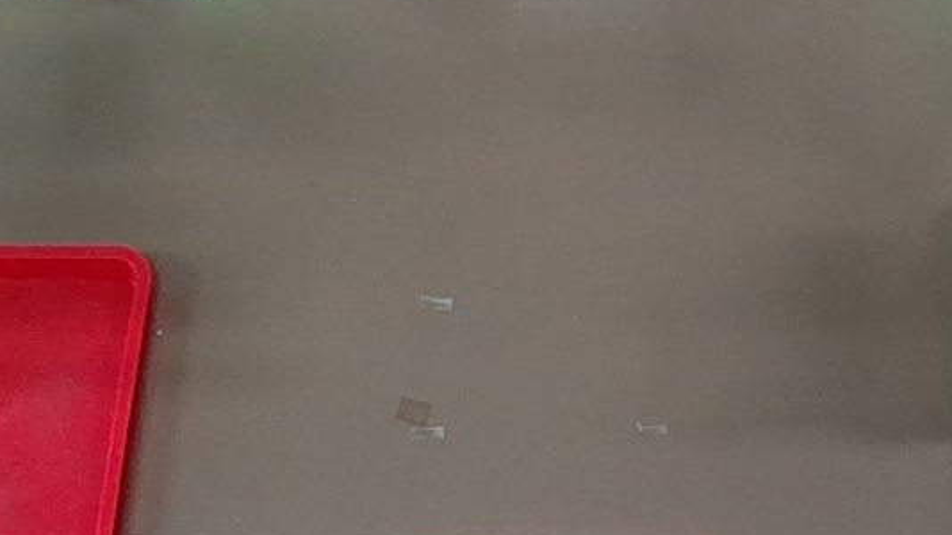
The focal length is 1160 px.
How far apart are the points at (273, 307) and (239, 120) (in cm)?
21.8
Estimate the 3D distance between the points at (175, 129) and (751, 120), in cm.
60.0
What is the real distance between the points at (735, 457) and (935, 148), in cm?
39.5
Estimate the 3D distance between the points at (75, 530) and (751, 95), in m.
0.791
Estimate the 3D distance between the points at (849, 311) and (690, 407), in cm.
18.8
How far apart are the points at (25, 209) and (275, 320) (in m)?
0.291
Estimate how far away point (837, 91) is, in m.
1.222
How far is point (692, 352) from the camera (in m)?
1.126
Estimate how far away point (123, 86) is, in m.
1.233
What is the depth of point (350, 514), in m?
1.077
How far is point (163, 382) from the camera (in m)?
1.122
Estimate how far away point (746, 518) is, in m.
1.079
